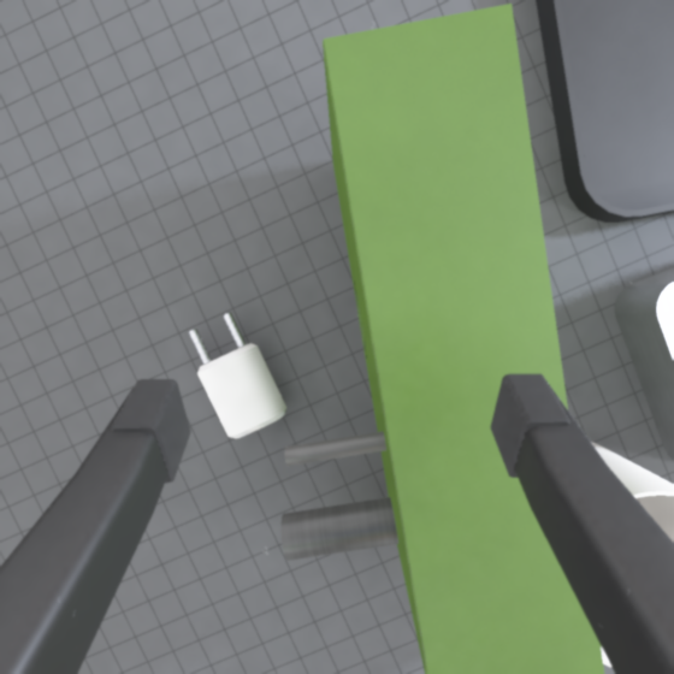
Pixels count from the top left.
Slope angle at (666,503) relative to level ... 90°
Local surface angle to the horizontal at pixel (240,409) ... 0°
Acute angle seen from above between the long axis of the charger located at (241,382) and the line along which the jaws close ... 66°
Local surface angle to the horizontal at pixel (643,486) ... 89°
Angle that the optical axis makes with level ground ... 86°
